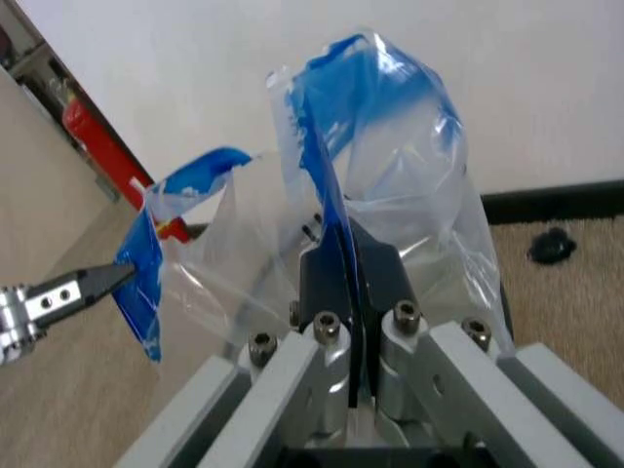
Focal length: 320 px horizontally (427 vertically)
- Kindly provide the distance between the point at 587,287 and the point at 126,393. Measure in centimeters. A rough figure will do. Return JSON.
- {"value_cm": 94}
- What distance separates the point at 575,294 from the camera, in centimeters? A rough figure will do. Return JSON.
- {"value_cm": 43}
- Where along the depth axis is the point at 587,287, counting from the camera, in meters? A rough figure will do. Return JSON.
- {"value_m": 0.42}
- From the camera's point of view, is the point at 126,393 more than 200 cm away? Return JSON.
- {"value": false}
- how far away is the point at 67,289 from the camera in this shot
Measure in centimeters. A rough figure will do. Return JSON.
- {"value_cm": 21}
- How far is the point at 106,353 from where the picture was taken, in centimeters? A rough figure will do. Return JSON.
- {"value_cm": 94}
